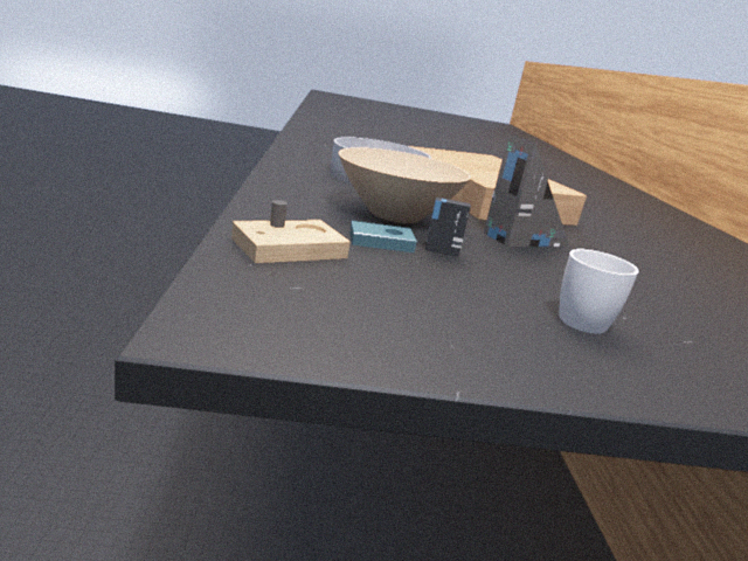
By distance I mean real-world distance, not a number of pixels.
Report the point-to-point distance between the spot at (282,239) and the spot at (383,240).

11.0 cm

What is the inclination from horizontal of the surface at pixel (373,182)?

58°

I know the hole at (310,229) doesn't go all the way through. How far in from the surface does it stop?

0.4 cm

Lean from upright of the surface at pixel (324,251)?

0°

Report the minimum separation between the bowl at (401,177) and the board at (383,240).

3.7 cm

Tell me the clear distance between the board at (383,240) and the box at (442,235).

1.3 cm

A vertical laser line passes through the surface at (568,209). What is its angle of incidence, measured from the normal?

90°

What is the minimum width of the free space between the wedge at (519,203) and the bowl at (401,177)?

2.9 cm

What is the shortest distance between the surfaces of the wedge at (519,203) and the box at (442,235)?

8.3 cm

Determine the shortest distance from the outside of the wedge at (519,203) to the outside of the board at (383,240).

11.7 cm

